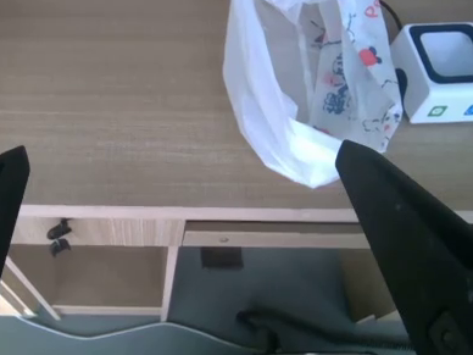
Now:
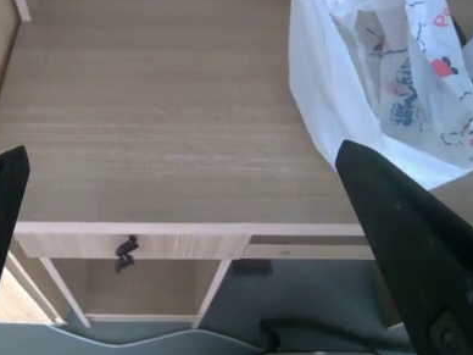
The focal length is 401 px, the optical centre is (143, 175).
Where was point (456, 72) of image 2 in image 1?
[380, 61]
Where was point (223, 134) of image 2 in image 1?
[157, 122]
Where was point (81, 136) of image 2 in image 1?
[18, 122]
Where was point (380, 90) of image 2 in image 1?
[317, 80]
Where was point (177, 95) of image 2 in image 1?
[117, 84]
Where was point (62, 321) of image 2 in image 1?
[31, 313]
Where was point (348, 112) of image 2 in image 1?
[264, 98]
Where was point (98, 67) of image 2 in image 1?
[42, 57]
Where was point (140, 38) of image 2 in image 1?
[87, 29]
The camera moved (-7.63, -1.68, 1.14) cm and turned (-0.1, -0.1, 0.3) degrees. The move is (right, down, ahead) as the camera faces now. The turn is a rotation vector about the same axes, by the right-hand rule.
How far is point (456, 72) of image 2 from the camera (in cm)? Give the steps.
Same point in image 1: (380, 61)
Lens distortion: small
Without the rotation = (380, 61) rotated by (0.1, 0.1, -0.3) degrees = (380, 59)
Disparity in x = 380 - 456 = -76 px
Pixels from centre = 380 - 143 = 237 px
Depth = (focal length × move right - pixels from centre × move ahead) / disparity = (401 × (-7.63) - 237 × 1.14) / (-76) = (-3059.63 - 270.18) / (-76) = -3329.81 / (-76) = 43.8 cm
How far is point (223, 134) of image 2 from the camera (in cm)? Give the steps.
Same point in image 1: (157, 122)
Lens distortion: small
Without the rotation = (157, 122) rotated by (0.1, 0.1, -0.3) degrees = (157, 121)
Disparity in x = 157 - 223 = -66 px
Pixels from centre = 157 - 143 = 14 px
Depth = (focal length × move right - pixels from centre × move ahead) / disparity = (401 × (-7.63) - 14 × 1.14) / (-66) = (-3059.63 - 15.96) / (-66) = -3075.59 / (-66) = 46.6 cm
